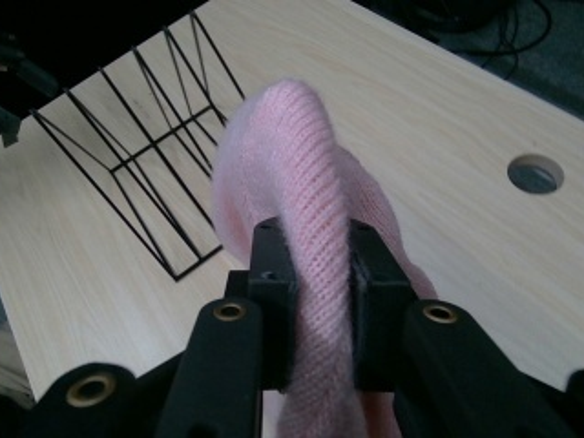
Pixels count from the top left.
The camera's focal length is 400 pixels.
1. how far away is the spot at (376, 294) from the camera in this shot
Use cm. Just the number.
7.7
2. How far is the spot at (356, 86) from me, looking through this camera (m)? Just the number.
0.494
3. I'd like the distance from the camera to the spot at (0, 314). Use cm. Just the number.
118.4
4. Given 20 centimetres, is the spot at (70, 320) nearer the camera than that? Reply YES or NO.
NO
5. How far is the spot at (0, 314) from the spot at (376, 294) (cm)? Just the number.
147.4
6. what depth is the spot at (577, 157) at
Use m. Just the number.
0.403
